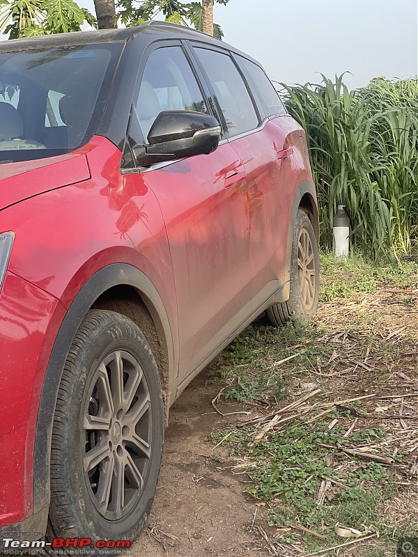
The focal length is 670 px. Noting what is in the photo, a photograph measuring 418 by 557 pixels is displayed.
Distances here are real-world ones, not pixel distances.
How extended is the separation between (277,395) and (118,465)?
5.13 feet

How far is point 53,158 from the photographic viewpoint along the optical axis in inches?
87.2

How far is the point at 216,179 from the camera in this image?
297cm

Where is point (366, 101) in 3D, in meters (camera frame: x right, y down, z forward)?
(1.57, -1.77, 6.73)

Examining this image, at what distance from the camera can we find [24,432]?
1.72m

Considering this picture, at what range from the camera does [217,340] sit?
3080 millimetres

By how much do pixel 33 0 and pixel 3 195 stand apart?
7936 mm

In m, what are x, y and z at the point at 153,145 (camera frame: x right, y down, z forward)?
(-0.20, -0.48, 2.43)

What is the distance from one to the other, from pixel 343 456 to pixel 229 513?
63cm

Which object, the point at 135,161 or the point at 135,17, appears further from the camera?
the point at 135,17

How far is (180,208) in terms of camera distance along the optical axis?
2.59 m

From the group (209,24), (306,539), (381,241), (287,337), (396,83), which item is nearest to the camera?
(306,539)

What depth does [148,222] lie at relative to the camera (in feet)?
7.72

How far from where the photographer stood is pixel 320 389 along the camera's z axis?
12.0ft

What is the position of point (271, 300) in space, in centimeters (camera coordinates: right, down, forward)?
(36, 13, 392)

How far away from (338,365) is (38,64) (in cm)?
241

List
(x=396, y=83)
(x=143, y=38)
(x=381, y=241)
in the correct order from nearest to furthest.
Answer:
(x=143, y=38) < (x=381, y=241) < (x=396, y=83)

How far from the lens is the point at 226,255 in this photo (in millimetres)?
3035

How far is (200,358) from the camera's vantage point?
2.91 metres

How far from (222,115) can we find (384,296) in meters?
2.62

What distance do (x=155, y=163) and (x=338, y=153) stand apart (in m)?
4.17

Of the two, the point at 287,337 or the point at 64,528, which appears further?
the point at 287,337

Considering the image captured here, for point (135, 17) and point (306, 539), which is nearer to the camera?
point (306, 539)
